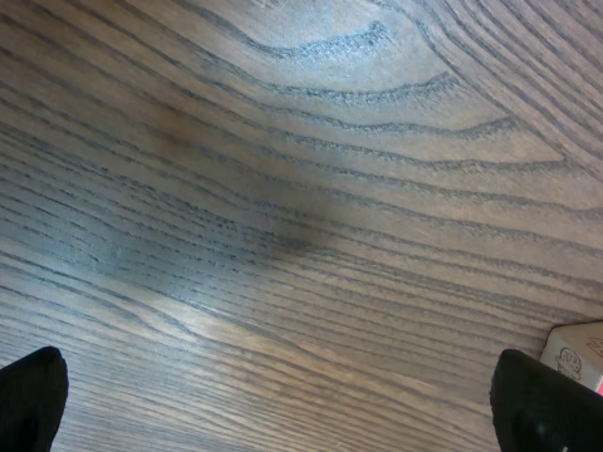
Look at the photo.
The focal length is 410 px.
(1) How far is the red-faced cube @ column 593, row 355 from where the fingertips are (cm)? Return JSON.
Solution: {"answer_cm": 17.2}
